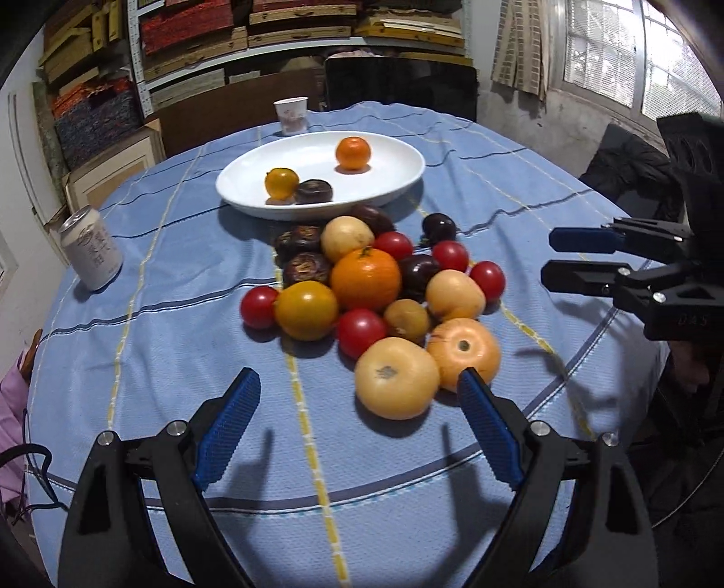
Question: From the camera, how far is the yellow fruit at (281, 182)? Use a full sentence.
Answer: The camera's distance to the yellow fruit at (281, 182) comes out to 0.262 meters.

Question: Which one is closer to the lens, the paper cup at (291, 116) or the surface at (399, 176), in this image? Answer in a sentence.
Answer: Between the paper cup at (291, 116) and the surface at (399, 176), the one that comes first in depth is the surface at (399, 176).

Question: From this vantage point, how far off is the dark fruit at (313, 191)? Answer in a sentence.
Answer: The z-distance from the camera to the dark fruit at (313, 191) is 0.257 meters.

Question: Looking from the camera, how much further away is the surface at (540, 338) than the pale fruit at (396, 383)? Answer in a sentence.
Answer: Along the optical axis, the surface at (540, 338) is offset behind the pale fruit at (396, 383) by 0.038 meters.

Question: Of the surface at (239, 505) and the surface at (439, 93), is the latter farther from the camera? (yes/no)
Answer: yes

